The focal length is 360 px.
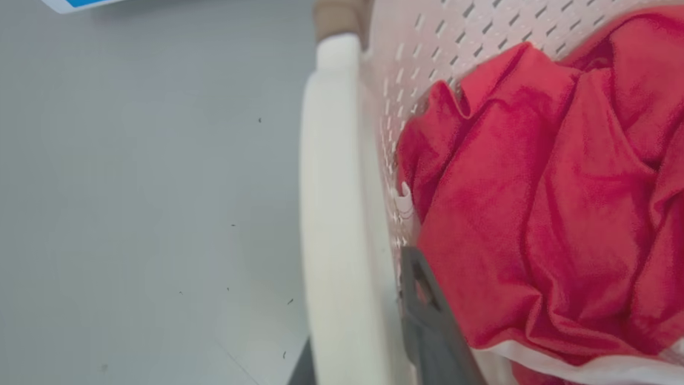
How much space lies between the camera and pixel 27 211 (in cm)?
27.2

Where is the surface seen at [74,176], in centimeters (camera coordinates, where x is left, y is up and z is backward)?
(18.0, 1.0, -26.8)

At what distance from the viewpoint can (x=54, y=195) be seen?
0.268 metres

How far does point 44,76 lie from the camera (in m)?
0.293

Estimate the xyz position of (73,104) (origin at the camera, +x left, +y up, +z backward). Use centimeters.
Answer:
(18.7, 6.1, -28.1)

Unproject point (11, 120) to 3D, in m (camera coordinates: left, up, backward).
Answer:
(0.240, 0.052, -0.292)

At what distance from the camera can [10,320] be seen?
0.828 ft

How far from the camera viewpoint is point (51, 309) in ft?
0.802

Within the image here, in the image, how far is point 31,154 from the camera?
28.2 cm

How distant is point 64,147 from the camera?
0.276 metres

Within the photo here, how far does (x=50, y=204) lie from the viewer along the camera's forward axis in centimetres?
26.8

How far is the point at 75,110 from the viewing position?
28.0 centimetres
